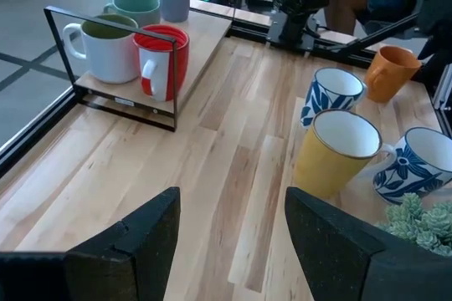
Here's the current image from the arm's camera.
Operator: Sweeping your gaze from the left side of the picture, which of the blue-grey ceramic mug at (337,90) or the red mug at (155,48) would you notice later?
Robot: the blue-grey ceramic mug
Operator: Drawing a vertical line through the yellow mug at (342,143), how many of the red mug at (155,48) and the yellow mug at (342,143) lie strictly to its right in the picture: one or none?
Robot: none
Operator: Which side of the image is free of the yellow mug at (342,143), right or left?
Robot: left
